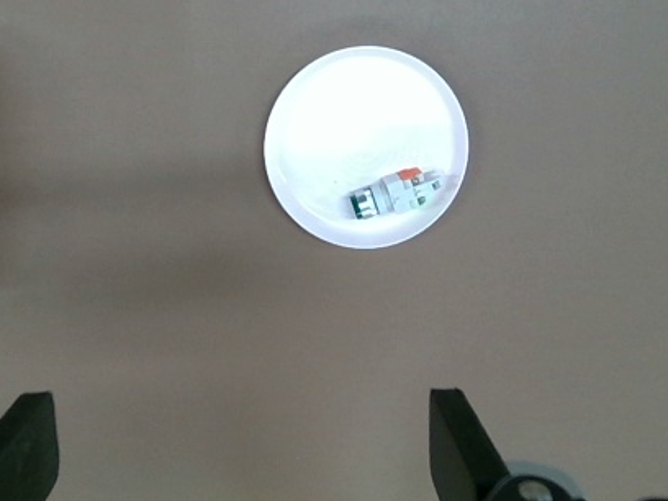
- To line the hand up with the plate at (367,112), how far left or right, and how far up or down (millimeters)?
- The move is 91 mm right and 65 mm up.
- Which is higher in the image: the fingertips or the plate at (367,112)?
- The plate at (367,112) is higher in the image.
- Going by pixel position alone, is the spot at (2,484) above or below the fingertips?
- In the photo, the spot at (2,484) is below the fingertips.
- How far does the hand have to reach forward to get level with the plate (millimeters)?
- 430 mm more.
